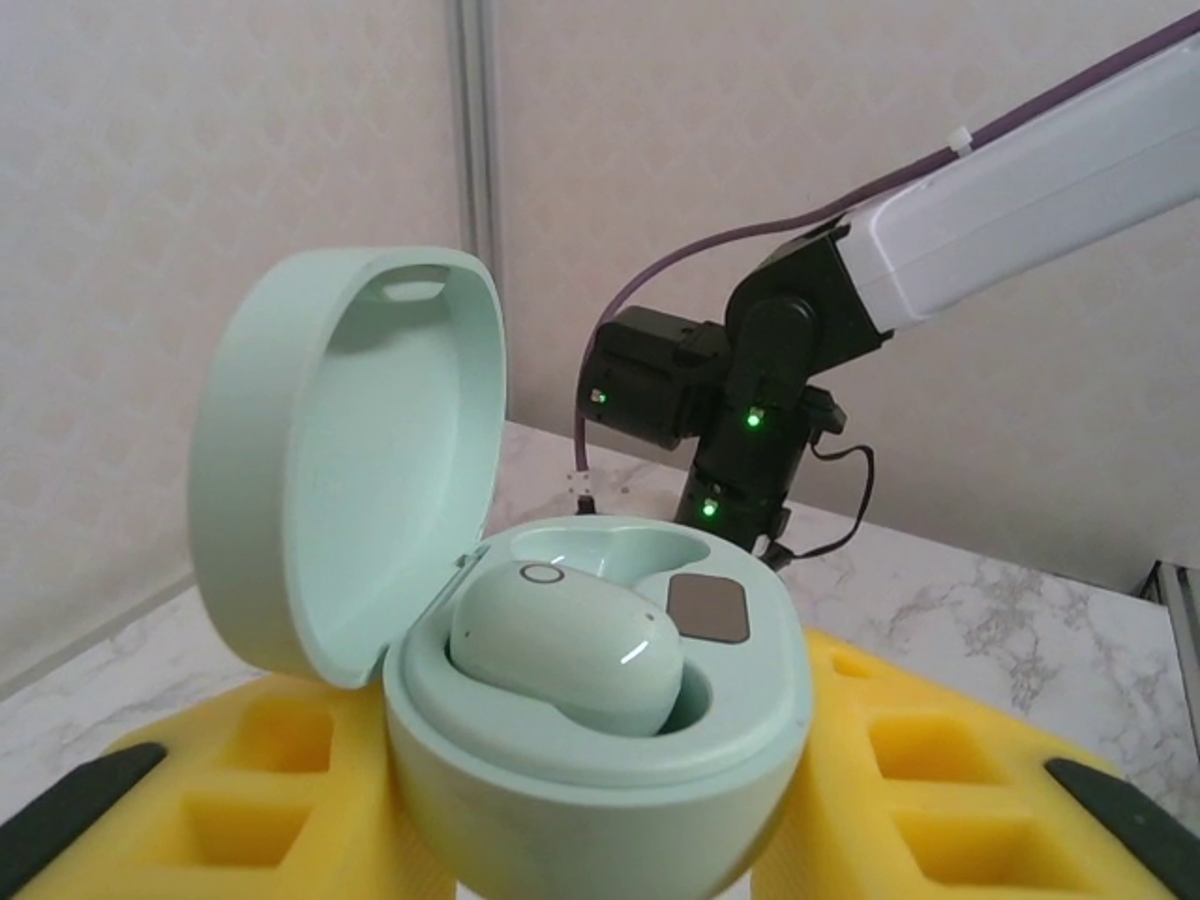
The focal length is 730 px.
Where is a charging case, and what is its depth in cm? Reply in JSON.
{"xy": [351, 420], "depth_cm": 7.4}
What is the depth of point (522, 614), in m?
0.06
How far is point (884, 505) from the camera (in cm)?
75.9
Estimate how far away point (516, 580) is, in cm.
6.7
